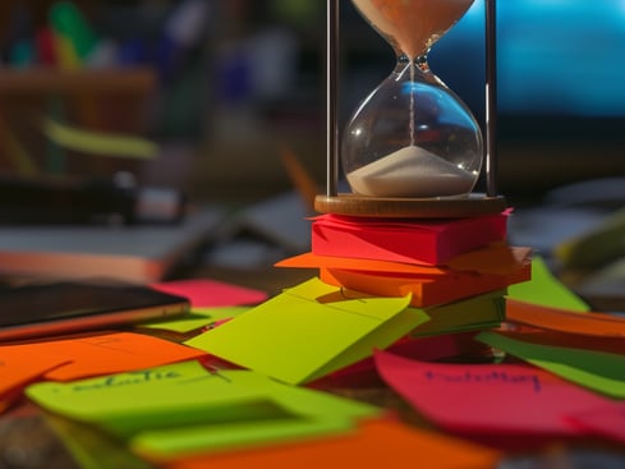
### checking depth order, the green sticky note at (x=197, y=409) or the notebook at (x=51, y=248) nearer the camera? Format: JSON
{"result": "green sticky note"}

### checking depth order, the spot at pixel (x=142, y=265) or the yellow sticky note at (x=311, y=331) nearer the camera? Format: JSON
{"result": "yellow sticky note at (x=311, y=331)"}

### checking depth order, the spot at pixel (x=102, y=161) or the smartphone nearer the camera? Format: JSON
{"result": "smartphone"}

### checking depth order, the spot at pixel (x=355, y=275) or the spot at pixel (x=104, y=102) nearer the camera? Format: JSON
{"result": "spot at pixel (x=355, y=275)"}

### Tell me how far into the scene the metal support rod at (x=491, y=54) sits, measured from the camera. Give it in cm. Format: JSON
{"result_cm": 48.9}

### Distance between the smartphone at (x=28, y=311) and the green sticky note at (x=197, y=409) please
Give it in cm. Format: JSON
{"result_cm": 12.5}

